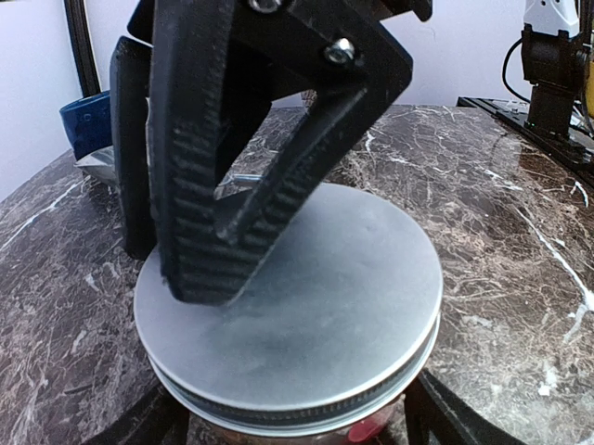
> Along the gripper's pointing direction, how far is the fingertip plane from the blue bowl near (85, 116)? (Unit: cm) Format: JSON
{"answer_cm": 27.0}
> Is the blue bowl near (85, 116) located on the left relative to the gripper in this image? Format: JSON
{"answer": true}
